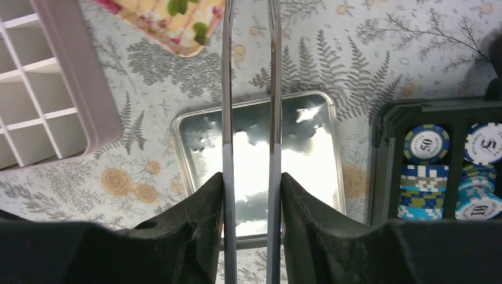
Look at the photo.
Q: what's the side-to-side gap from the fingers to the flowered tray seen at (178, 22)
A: Left 7.7cm
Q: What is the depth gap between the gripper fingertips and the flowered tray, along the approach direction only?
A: About 18.4cm
